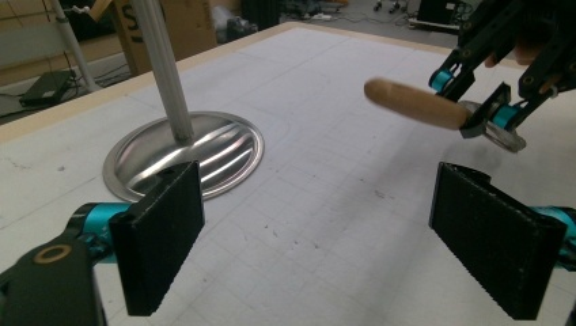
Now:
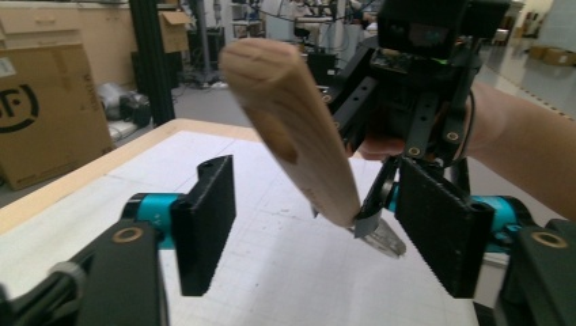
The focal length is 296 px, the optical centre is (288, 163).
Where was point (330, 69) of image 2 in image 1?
[450, 3]
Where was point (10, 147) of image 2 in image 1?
[143, 56]
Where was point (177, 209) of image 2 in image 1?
on the gripper
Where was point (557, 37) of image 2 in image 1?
out of view
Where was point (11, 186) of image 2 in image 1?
hidden
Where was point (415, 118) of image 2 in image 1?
moved
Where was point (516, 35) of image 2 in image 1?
out of view
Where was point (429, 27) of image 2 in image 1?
out of view
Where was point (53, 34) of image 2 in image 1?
out of view
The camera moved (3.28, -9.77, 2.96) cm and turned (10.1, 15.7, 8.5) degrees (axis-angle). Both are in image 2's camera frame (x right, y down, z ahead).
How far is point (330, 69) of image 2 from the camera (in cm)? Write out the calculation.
Match in image 1: (450, 3)
Lens distortion: small
Corrected for the turn = (450, 3) rotated by (-10.1, -15.7, -8.5) degrees = (332, 63)
Disparity in y = 63 - 69 = -6 px, too small to triangulate
Depth by eye ≈ 309.5 cm
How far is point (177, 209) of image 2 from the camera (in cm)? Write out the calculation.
Match in image 1: it moves with the camera, so can't triangulate
Depth by eye ≈ 7.7 cm
